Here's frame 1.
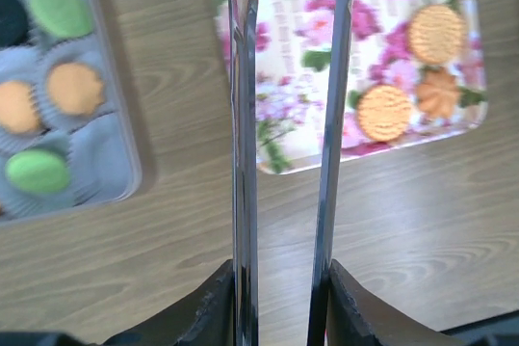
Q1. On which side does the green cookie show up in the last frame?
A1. Left.

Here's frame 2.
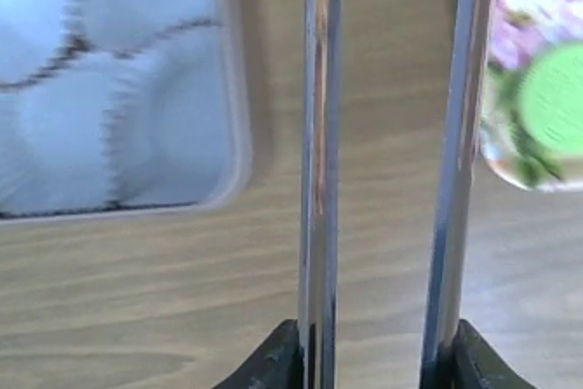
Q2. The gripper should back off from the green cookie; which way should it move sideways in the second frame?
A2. Left.

